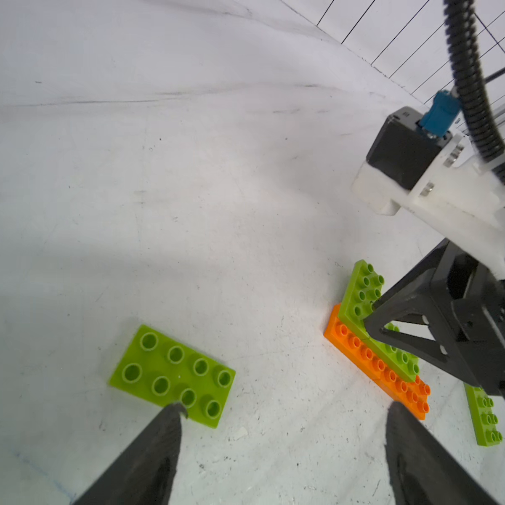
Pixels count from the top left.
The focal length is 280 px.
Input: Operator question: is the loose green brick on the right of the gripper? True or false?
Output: false
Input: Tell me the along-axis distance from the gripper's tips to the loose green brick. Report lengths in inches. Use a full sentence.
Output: Along the gripper's pointing direction, the loose green brick lies ahead of the fingertips by 1.9 inches.
